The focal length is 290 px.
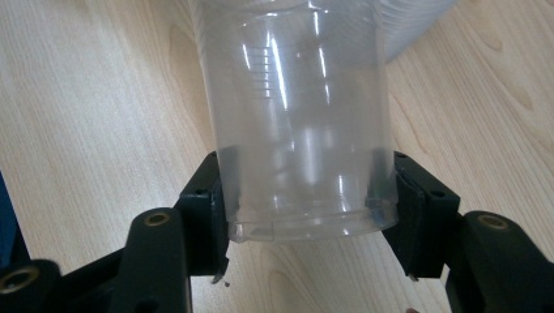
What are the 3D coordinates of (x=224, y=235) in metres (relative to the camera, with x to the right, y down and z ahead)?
(-0.015, 0.022, 0.079)

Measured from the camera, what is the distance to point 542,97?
0.216m

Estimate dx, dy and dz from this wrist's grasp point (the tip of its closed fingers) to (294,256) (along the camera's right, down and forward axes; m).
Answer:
(0.003, 0.057, 0.068)

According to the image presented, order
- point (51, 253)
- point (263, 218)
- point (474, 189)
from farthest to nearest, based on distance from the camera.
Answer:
point (474, 189) > point (51, 253) > point (263, 218)

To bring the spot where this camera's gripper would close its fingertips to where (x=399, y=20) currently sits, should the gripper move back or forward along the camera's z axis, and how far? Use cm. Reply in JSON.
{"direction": "forward", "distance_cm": 3.4}

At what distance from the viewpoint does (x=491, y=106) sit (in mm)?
210

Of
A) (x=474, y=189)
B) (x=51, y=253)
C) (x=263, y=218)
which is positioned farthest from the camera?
(x=474, y=189)

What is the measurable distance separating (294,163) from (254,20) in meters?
0.038

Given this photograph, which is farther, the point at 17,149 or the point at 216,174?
the point at 17,149

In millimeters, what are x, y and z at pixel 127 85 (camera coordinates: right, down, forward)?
(-96, -46, 183)

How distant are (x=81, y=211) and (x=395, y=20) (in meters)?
0.210

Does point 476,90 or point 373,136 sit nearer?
point 373,136

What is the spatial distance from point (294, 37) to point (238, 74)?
17mm

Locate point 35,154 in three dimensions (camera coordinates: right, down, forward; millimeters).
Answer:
(-148, -1, 173)

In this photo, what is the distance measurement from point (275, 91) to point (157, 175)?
5.19 inches

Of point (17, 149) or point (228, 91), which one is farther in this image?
point (17, 149)

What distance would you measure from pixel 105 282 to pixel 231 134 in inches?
1.79

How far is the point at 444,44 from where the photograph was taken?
0.212 meters

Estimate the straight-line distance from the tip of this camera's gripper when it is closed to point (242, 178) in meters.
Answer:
0.039

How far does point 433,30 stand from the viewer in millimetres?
212

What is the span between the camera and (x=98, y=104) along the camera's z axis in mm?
179

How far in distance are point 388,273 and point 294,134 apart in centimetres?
15.5

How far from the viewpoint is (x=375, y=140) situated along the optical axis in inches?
3.08

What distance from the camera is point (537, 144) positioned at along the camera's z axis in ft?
0.690

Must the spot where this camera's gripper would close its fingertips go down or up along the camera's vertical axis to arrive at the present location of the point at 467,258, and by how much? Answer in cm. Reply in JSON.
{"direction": "down", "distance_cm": 1.6}

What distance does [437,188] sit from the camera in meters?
0.075

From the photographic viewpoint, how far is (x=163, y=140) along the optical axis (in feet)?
0.594
